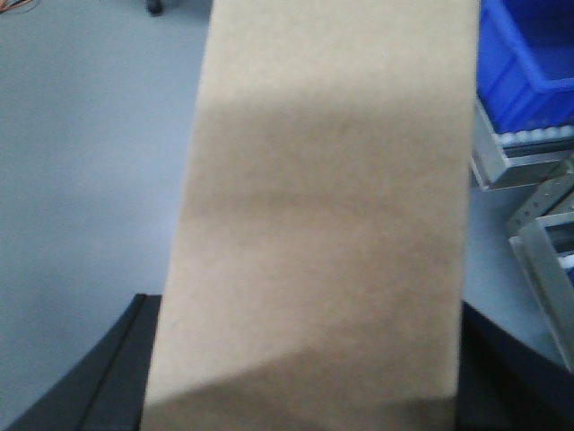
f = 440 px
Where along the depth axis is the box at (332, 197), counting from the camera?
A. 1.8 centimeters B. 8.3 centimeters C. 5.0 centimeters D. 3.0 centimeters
B
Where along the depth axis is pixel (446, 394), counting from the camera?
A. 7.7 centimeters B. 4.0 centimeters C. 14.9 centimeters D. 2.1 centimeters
A
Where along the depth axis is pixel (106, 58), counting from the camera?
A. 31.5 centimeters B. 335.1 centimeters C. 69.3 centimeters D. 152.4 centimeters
D
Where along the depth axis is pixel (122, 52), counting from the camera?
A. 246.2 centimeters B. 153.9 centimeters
B
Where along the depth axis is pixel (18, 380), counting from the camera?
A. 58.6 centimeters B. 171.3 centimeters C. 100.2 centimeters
C
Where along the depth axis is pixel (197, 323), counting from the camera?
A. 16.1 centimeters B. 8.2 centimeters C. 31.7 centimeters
B
